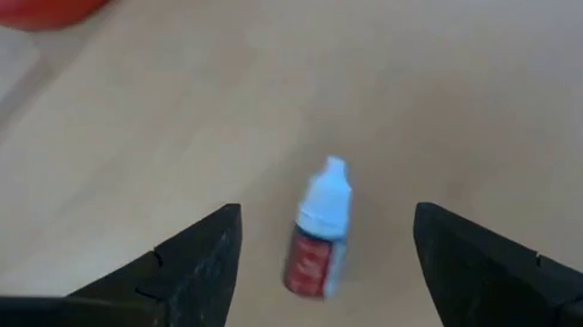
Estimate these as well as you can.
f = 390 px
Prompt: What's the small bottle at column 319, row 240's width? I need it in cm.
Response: ~1.9cm.

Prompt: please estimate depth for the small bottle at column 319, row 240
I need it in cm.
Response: ~14.3cm.

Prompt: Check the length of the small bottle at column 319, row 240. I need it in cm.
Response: ~5.4cm.

